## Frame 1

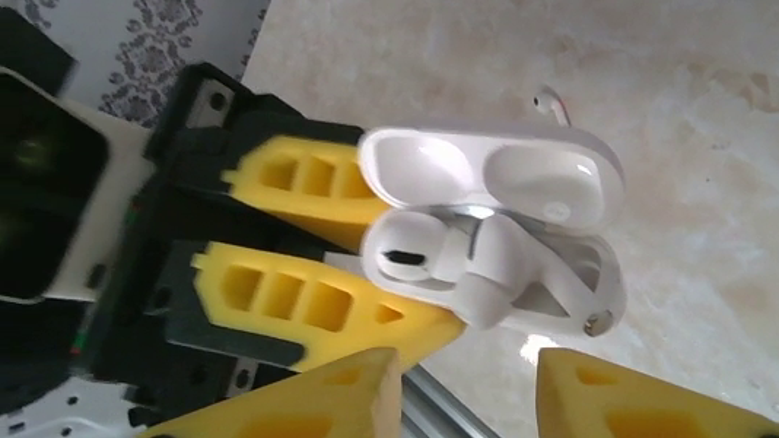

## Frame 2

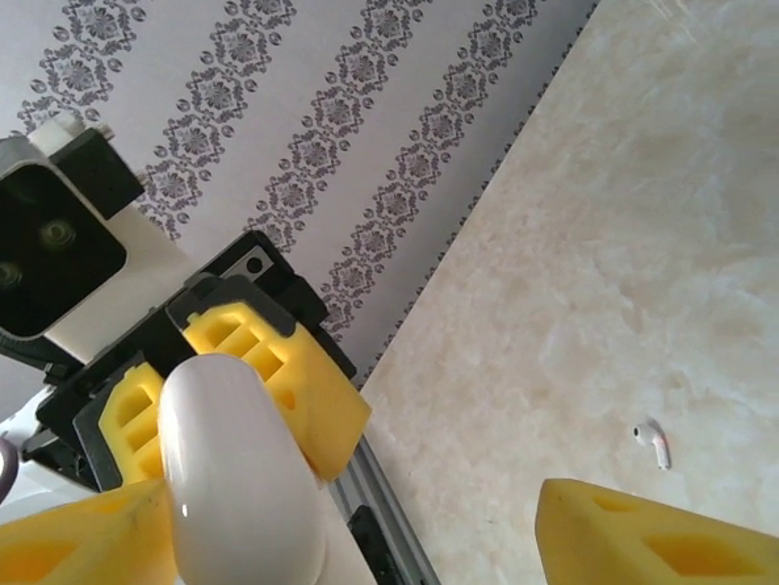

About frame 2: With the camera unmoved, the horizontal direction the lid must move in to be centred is right.
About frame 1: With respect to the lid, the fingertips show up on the left side of the frame.
